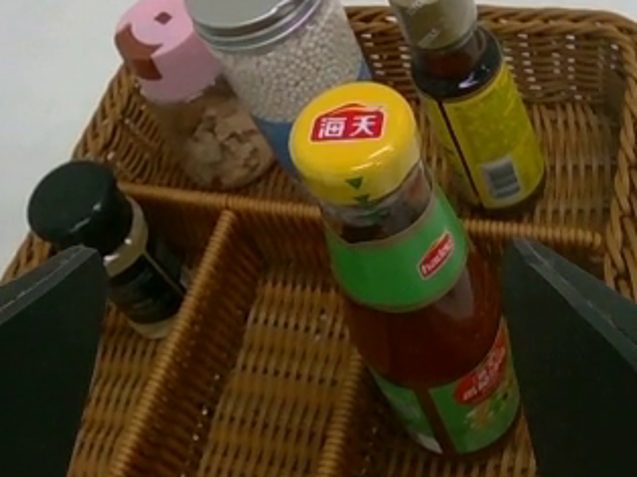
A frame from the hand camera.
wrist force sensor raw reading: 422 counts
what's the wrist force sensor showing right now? 422 counts
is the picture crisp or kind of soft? a bit soft and blurry
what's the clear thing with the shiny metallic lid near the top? it's a jar filled with small whitish beads or grains.
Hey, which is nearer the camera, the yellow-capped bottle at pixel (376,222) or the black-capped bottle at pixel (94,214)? the yellow-capped bottle
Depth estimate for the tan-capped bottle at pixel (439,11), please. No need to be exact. 27 cm
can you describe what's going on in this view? a woven basket with dividers holds several bottles and jars, including a tall bottle of reddish-brown sauce with a yellow cap. dark gripper fingers come in from the left and right edges. the basket sits against a pale surface.
